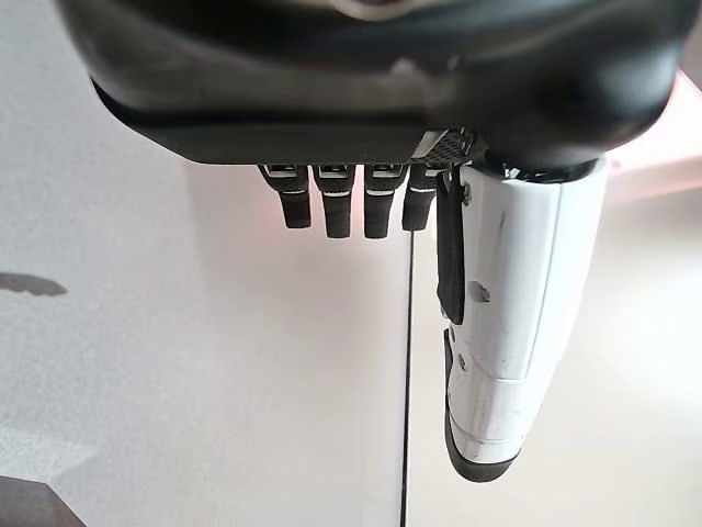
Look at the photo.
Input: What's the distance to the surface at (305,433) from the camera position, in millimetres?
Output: The range from the camera to the surface at (305,433) is 662 mm.
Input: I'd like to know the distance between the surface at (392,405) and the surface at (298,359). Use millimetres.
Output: The distance from the surface at (392,405) to the surface at (298,359) is 407 mm.
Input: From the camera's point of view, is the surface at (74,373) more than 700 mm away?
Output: No
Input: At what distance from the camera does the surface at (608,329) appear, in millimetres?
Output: The photo places the surface at (608,329) at a depth of 1040 mm.
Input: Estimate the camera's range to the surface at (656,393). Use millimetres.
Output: Seen from the camera, the surface at (656,393) lies at a depth of 946 mm.
